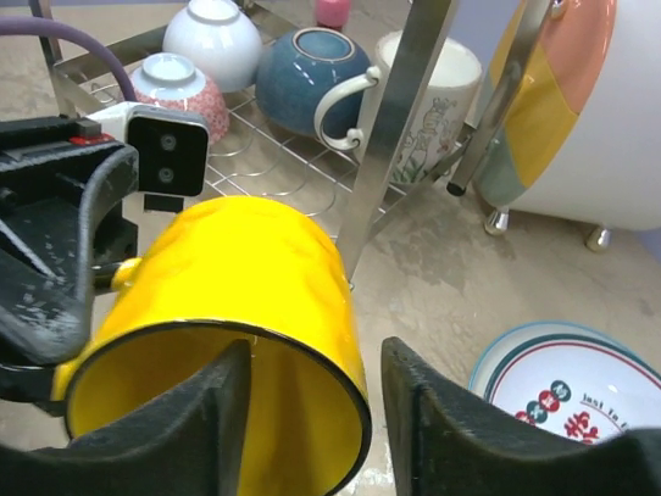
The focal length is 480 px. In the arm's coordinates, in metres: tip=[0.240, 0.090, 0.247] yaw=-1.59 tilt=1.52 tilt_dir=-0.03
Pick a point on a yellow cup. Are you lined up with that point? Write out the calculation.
Yellow cup: pixel (243, 268)
Spot straight below the gripper: (314, 349)
Gap right in the picture ≈ -0.024 m
Gap up in the picture ≈ 0.011 m
Picture right, in the arm's axes = (cos(yaw), sin(yaw)) = (cos(-1.59), sin(-1.59)) = (-0.019, -1.000)
Picture up, in the arm's axes = (-sin(yaw), cos(yaw)) = (1.000, -0.019)
Move = gap right × picture right + gap up × picture up = -0.024 × (-0.019, -1.000) + 0.011 × (1.000, -0.019) = (0.011, 0.024) m
New position = tip + move = (0.240, 0.090) + (0.011, 0.024) = (0.251, 0.114) m
Distance to move = √(0.011² + 0.024²) = 0.026 m
Lined up (within 0.02 m)? 0.026 ≥ 0.02, so no
